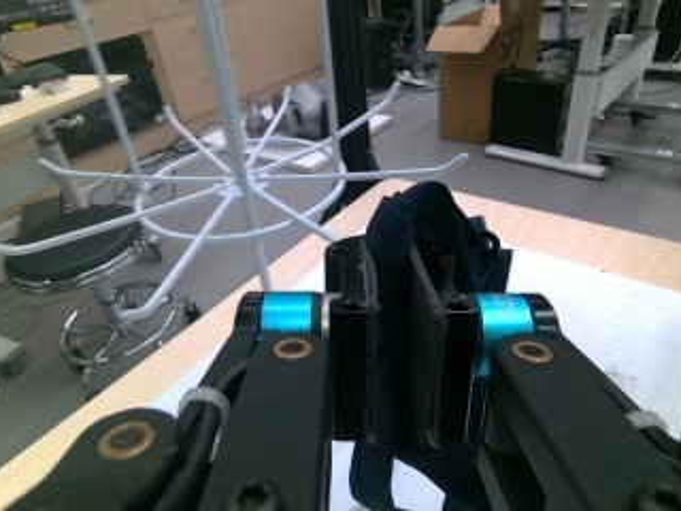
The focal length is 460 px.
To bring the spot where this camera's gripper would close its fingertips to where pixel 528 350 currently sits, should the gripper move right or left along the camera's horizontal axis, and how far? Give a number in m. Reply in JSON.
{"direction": "right", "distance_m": 0.020}

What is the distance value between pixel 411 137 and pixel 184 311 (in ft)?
5.061

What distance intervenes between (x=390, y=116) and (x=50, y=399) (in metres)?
2.189

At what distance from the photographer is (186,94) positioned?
266.8 cm

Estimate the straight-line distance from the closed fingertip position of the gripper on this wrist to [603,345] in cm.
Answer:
33.5

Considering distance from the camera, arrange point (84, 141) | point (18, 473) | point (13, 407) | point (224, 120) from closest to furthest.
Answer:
1. point (224, 120)
2. point (18, 473)
3. point (13, 407)
4. point (84, 141)

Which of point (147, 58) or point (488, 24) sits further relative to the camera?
point (147, 58)

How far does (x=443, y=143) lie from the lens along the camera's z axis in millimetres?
2318

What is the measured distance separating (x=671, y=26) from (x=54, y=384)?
3.456 meters

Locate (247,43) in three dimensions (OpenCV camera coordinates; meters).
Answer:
(-0.577, -1.321, 2.873)

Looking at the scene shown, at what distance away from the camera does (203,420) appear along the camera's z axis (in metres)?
0.062

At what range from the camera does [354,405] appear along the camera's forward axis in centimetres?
8.0

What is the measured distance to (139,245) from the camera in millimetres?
1098

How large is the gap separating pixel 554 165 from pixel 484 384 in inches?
82.76

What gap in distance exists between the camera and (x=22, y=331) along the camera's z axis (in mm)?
1474

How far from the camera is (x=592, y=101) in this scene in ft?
5.738

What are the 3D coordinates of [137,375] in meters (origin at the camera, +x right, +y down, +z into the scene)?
(-0.190, 0.113, 0.431)

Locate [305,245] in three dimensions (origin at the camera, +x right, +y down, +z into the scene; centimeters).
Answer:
(-4.3, -1.2, 56.9)

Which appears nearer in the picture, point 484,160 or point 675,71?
point 484,160

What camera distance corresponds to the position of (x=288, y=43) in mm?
3098

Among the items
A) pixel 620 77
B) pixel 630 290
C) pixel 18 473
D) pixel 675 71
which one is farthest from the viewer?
pixel 675 71

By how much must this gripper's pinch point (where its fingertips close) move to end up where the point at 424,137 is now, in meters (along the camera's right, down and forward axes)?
(0.429, -0.624, 2.298)

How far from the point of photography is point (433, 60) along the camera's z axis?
3.249 meters

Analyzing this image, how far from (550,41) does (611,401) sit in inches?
154.43

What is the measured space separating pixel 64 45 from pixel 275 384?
2.610 m

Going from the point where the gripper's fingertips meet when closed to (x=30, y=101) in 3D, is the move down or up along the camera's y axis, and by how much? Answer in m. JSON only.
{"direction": "up", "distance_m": 0.447}

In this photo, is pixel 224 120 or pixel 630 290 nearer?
pixel 224 120
